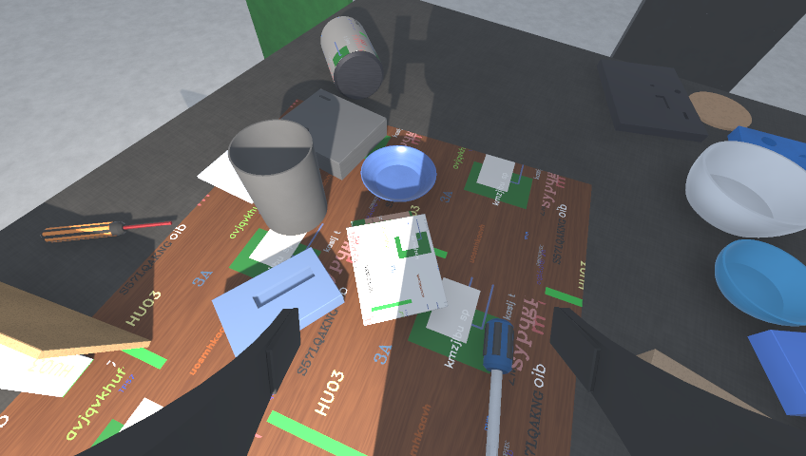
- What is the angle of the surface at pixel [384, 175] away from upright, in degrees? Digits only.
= 89
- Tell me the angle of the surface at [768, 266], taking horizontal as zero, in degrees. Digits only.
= 54
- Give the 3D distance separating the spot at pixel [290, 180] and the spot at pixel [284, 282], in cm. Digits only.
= 9.9
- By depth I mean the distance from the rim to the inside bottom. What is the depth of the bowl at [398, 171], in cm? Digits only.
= 1.7
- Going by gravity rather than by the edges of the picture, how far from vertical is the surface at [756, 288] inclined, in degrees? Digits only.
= 90
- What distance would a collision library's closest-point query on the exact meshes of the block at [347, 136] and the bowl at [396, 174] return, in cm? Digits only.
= 1.7
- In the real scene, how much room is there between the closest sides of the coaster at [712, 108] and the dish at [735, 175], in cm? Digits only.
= 10.5
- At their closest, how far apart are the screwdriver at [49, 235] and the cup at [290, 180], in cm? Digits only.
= 9.4
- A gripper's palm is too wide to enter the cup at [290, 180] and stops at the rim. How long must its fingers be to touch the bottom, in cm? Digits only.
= 9.5
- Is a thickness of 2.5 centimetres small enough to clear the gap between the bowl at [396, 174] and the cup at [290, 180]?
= Yes.
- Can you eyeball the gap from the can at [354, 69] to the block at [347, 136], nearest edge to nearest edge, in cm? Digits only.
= 1.8
